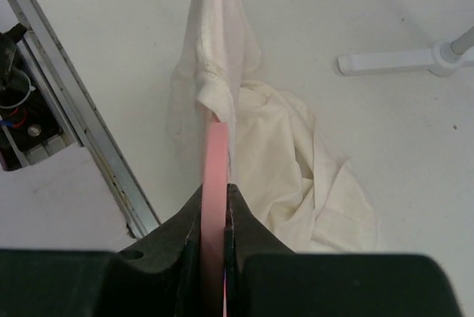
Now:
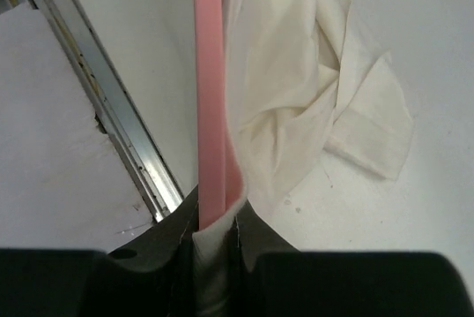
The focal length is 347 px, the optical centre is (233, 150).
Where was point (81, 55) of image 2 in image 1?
[114, 176]
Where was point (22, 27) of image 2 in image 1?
[72, 160]
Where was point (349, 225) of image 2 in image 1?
hidden
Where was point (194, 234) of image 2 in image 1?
on the gripper
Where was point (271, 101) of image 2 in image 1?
[261, 205]
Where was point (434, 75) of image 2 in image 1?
[387, 175]
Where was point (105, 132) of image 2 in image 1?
[134, 236]
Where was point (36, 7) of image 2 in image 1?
[82, 145]
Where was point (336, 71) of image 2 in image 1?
[311, 180]
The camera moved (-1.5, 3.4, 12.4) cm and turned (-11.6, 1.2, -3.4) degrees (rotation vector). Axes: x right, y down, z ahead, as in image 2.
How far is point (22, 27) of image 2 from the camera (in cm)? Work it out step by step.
Same point in image 1: (72, 160)
Lens distortion: small
With the camera's turn undone = (72, 160) rotated by (11.6, -1.2, 3.4) degrees = (62, 79)
Disparity in y = 79 − 27 = 52 px
Pixels from centre = 79 − 150 = -71 px
Depth = (focal length × move down − pixels from centre × move ahead) / disparity = (347 × 3.4 − (-71) × 12.4) / 52 = (1179.8 − (-880.4)) / 52 = 2060.2 / 52 = 39.6 cm
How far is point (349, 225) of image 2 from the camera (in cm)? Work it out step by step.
Same point in image 1: hidden, so can't triangulate
Depth by eye ≈ 40.3 cm
